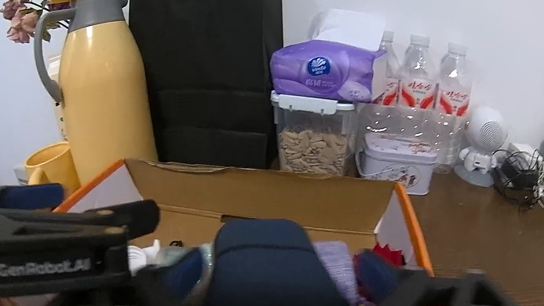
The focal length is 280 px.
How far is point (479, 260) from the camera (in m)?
0.26
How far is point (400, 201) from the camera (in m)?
0.25
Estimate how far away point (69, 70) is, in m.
0.27
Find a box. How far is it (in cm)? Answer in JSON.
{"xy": [317, 130], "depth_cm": 37.6}
